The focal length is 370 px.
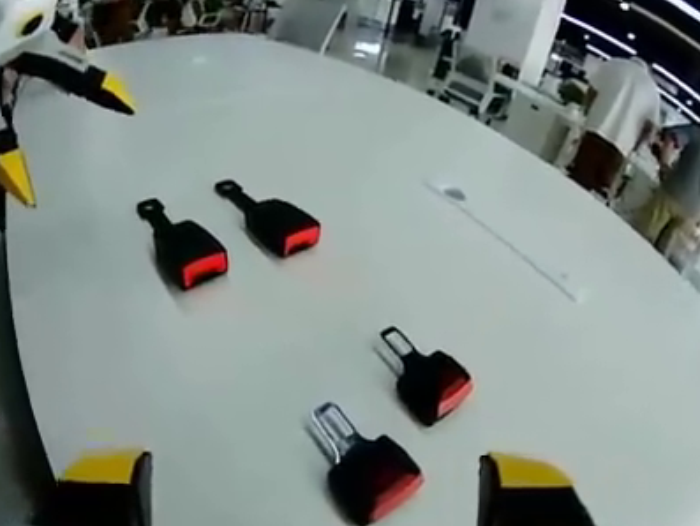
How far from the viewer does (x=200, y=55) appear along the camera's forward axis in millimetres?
1062

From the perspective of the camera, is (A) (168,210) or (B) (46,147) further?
(B) (46,147)

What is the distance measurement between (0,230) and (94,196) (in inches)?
5.38

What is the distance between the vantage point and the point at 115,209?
1.194 ft

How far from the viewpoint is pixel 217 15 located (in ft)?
14.097

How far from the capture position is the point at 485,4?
396.0 centimetres

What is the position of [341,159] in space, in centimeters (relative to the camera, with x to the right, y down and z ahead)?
(-1.1, -16.1, 56.8)

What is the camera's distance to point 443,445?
0.251 meters

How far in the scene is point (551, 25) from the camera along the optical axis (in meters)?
3.709

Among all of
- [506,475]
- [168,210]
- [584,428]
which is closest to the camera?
[506,475]

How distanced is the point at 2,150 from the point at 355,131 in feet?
1.937

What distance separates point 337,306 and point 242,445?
15.3 cm

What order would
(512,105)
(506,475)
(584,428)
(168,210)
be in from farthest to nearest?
1. (512,105)
2. (168,210)
3. (584,428)
4. (506,475)

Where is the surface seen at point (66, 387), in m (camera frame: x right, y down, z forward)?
(-0.203, 0.087, 0.202)

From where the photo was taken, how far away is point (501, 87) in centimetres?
275.3

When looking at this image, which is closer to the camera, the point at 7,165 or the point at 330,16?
the point at 7,165

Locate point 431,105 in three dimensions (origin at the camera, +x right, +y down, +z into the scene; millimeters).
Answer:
(255, -476, 1046)

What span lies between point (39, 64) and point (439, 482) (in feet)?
1.482

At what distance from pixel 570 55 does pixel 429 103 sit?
15.936 feet

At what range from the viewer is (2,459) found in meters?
0.148

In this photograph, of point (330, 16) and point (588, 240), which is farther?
point (330, 16)

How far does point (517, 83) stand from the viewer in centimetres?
265.9

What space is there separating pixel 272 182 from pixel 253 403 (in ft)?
1.010
